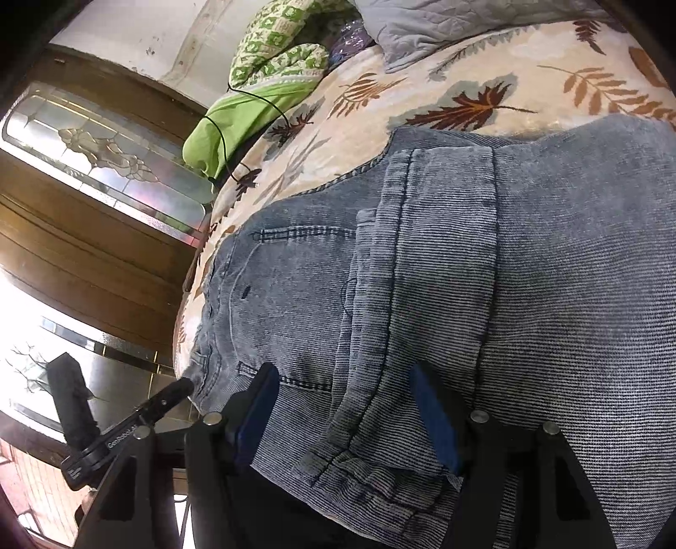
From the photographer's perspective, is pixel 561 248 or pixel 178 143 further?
pixel 178 143

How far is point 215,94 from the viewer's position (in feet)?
2.669

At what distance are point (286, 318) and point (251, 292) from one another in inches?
1.68

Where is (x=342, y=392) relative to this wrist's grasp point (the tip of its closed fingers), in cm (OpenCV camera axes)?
(-0.1, 1.4, 0.3)

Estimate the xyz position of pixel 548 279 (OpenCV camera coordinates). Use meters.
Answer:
(0.086, -0.008, 0.084)

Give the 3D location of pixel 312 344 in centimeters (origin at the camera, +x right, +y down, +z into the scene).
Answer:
(-1.8, 2.7, 15.0)

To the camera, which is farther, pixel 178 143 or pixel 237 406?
pixel 178 143

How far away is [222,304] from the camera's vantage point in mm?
209

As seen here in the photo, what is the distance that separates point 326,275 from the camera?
0.158 meters

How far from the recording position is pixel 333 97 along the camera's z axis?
15.21 inches

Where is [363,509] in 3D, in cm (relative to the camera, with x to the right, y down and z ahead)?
(0.9, 9.4, 8.7)

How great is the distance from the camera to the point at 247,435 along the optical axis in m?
0.072

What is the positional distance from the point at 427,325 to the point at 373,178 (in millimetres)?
113

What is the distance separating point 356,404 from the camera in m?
0.118

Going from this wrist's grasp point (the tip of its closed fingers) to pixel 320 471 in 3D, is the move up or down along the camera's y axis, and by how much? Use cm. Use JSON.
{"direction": "down", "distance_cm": 4.8}

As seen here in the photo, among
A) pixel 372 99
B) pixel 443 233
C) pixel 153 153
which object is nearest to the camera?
pixel 443 233

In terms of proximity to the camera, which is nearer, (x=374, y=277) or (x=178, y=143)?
(x=374, y=277)

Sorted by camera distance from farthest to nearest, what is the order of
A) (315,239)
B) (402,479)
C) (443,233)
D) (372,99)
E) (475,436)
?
1. (372,99)
2. (315,239)
3. (443,233)
4. (402,479)
5. (475,436)

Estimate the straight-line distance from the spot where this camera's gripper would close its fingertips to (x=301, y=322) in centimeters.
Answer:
4.3

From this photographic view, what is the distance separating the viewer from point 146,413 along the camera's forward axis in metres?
0.155

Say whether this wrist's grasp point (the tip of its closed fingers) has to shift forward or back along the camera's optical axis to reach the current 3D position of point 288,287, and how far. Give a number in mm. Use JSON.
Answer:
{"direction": "forward", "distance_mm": 38}

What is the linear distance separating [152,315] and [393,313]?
0.948m

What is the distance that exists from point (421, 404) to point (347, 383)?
0.047 m

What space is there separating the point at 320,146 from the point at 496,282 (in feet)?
1.012

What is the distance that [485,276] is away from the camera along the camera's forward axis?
0.334 ft

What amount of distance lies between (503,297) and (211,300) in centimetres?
24.4

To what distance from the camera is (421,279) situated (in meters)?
0.119
